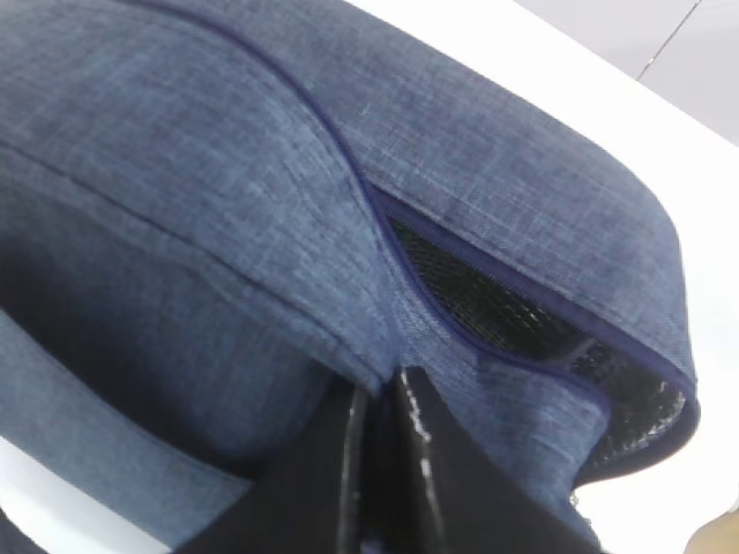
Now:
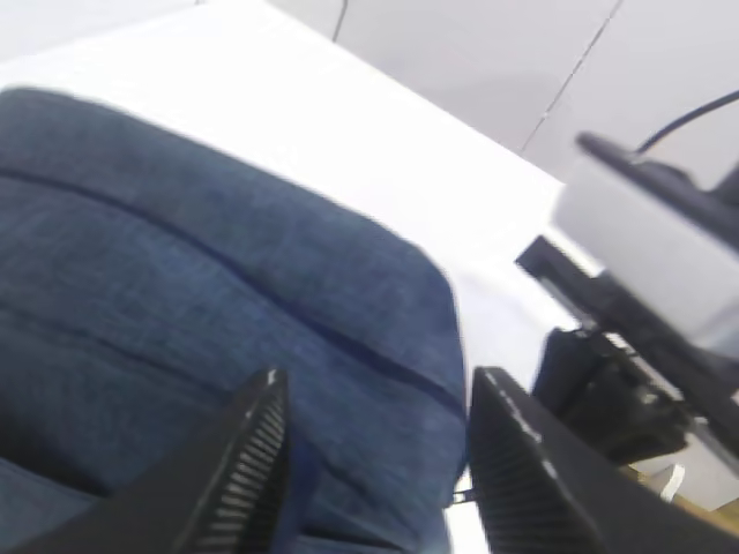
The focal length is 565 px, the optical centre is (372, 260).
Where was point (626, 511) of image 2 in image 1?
on the gripper
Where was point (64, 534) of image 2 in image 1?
on the gripper
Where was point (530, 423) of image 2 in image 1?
on the gripper
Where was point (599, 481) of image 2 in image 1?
on the gripper
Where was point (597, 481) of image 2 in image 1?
on the gripper
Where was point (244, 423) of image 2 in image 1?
on the gripper
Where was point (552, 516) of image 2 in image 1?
on the gripper
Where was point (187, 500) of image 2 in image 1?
on the gripper
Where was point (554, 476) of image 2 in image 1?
on the gripper
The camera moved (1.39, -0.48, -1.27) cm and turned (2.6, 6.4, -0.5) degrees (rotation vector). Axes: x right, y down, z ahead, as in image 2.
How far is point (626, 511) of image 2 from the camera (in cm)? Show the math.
In image 1: it moves with the camera, so can't triangulate
Depth by eye: about 7.2 cm
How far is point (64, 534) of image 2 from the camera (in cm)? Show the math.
In image 1: it moves with the camera, so can't triangulate
Depth by eye: about 6.5 cm
